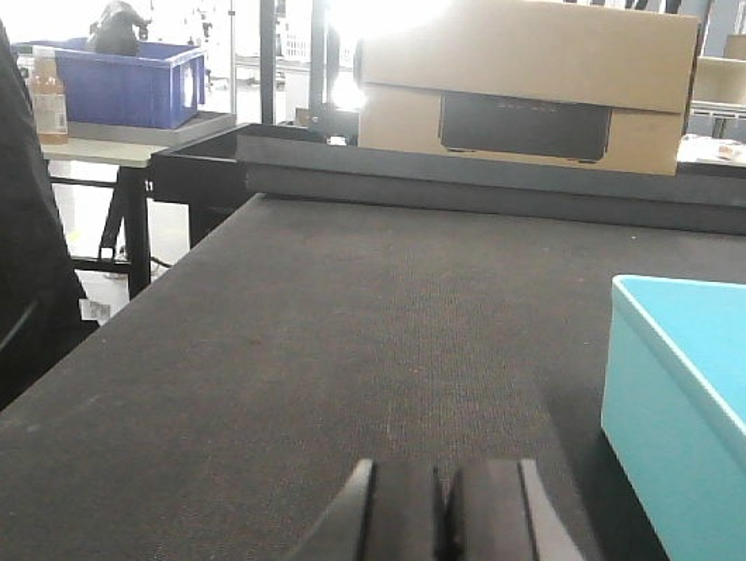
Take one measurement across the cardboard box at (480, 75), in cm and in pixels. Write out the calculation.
Real size ≈ 46.0 cm
Edge pixels: (362, 64), (690, 97)
Size in pixels = sqrt((690 - 362)^2 + (97 - 64)^2) = 330 px
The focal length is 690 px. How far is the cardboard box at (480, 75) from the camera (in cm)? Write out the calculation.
Distance from the camera = focal length * real size / size in pixels = 690 * 46.0 / 330 = 96.2 cm
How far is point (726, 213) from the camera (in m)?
1.032
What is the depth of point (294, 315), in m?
0.618
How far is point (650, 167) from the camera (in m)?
1.039
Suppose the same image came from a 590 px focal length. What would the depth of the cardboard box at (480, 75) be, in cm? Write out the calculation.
Distance from the camera = focal length * real size / size in pixels = 590 * 46.0 / 330 = 82.2 cm
